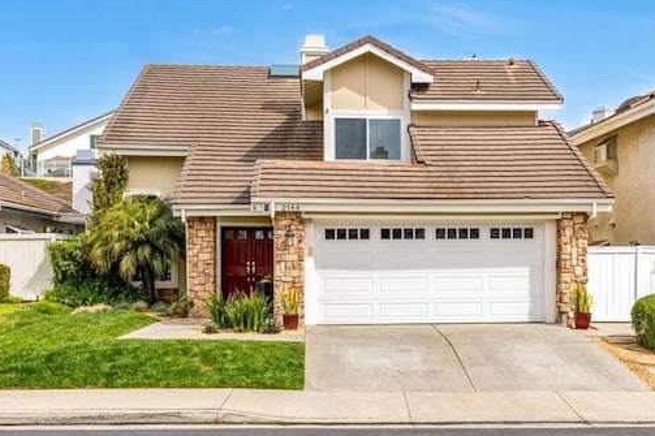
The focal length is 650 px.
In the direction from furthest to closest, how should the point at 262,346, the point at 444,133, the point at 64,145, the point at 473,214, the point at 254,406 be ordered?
the point at 64,145 > the point at 444,133 > the point at 473,214 > the point at 262,346 > the point at 254,406

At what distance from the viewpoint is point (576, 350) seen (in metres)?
11.7

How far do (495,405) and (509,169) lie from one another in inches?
277

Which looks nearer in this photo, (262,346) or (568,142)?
(262,346)

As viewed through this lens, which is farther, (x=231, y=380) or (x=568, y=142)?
(x=568, y=142)

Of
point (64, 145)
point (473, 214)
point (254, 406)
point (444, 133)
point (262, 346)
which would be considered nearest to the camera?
point (254, 406)

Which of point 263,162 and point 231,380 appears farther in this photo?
point 263,162

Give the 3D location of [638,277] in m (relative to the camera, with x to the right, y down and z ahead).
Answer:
(7.01, 1.35, 14.47)

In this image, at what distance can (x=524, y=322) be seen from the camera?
1409cm

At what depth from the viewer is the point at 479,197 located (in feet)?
44.8

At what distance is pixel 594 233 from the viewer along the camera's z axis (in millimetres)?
20531

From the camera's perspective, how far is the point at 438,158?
15.3 meters

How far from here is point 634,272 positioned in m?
14.5

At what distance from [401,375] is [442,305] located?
12.8 feet

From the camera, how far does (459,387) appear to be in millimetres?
9937

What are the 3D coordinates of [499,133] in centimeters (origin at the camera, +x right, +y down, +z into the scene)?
(437, -215, 1640)

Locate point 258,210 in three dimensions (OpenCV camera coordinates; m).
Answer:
(-1.45, -0.17, 13.66)

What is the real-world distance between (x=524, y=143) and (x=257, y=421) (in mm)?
10452

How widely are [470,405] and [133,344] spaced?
235 inches

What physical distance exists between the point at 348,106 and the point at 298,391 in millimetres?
8812

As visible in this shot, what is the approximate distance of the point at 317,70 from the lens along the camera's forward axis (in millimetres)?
16201

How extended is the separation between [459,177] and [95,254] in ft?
29.9

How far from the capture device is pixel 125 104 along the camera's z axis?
64.8 feet
